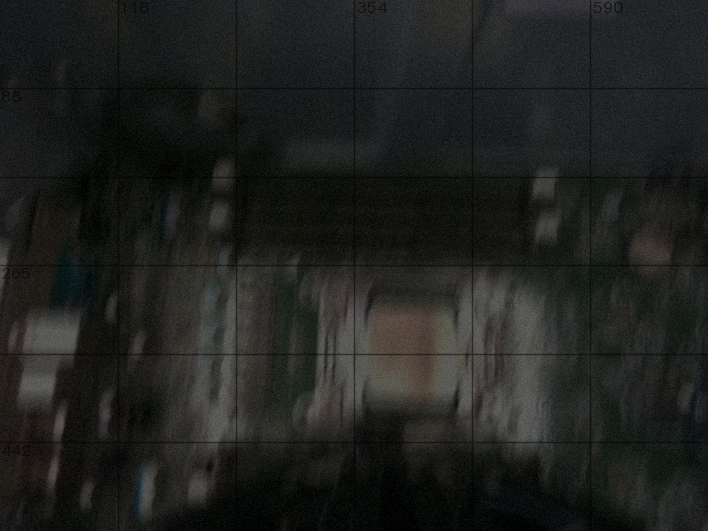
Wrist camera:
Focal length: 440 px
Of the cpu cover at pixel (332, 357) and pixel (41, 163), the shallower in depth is pixel (41, 163).
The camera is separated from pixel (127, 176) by 22 centimeters.
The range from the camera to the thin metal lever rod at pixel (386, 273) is 21 centimeters.
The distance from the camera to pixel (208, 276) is 21 centimeters.
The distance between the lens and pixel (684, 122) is 17 centimeters.
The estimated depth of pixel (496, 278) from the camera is 20 centimeters.
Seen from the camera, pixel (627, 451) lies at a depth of 19 centimeters.
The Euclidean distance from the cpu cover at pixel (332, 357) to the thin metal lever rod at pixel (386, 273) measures 5 centimeters.
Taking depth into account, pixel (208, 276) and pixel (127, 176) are 7 centimeters apart.
